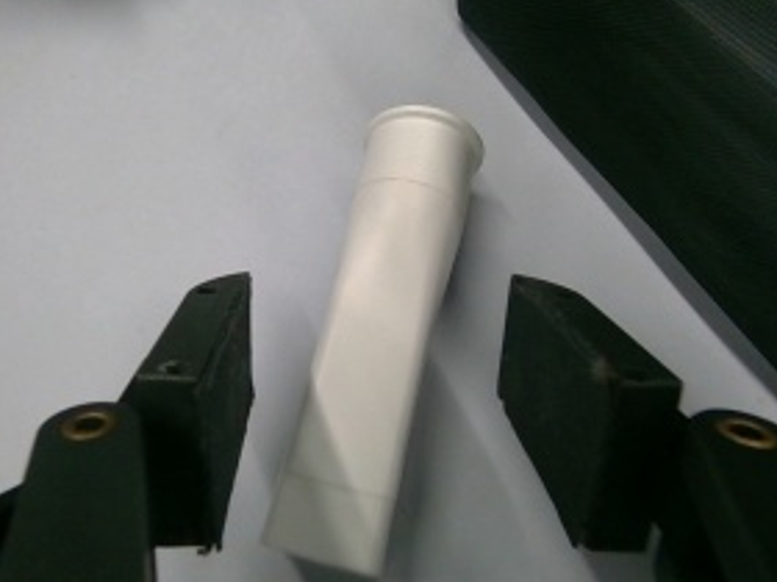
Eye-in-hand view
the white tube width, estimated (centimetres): 1.8
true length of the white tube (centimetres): 8.8
